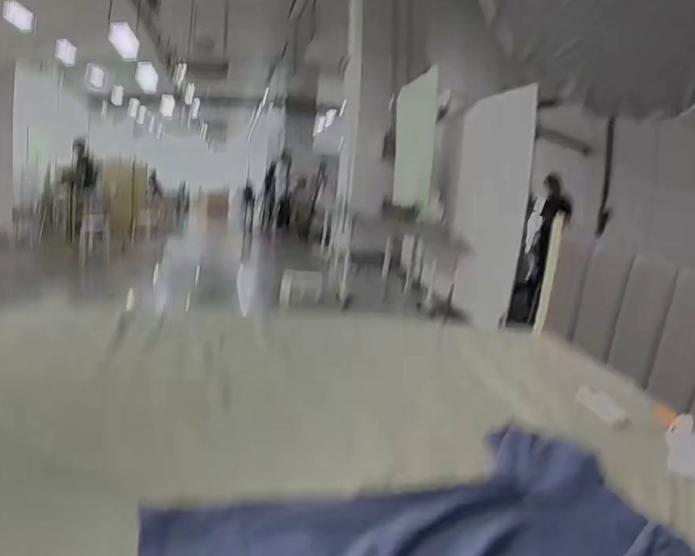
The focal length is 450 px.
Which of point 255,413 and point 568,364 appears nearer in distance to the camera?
point 255,413

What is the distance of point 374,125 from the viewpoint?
629.8 centimetres

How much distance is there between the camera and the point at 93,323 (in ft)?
2.997

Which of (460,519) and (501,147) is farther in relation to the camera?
(501,147)

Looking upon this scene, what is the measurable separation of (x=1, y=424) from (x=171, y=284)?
3.503m

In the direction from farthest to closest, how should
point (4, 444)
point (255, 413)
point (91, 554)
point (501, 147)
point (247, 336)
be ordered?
1. point (501, 147)
2. point (247, 336)
3. point (255, 413)
4. point (4, 444)
5. point (91, 554)

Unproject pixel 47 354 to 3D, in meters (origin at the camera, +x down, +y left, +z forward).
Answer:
(0.126, 0.556, 0.693)

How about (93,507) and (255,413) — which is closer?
(93,507)

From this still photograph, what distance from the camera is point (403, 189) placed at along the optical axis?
4.803 metres

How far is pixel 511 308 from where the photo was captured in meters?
3.099

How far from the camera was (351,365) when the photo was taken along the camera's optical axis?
2.894 feet

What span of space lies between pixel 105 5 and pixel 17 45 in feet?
5.347

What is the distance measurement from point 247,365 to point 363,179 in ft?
19.019

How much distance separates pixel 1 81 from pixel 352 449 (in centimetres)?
783.5

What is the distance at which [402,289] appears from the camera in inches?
183.30

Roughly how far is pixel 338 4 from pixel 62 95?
486.9cm

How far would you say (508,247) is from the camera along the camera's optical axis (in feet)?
10.369

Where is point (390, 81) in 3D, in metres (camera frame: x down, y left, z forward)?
(-2.852, -0.767, 6.287)

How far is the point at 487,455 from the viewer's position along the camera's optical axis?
2.018 feet

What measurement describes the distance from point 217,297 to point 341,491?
3232 millimetres

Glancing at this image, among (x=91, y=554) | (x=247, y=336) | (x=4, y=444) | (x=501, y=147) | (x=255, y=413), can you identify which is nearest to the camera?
(x=91, y=554)

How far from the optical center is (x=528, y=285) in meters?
5.477

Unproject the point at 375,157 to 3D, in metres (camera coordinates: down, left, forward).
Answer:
(-1.710, -0.458, 6.350)
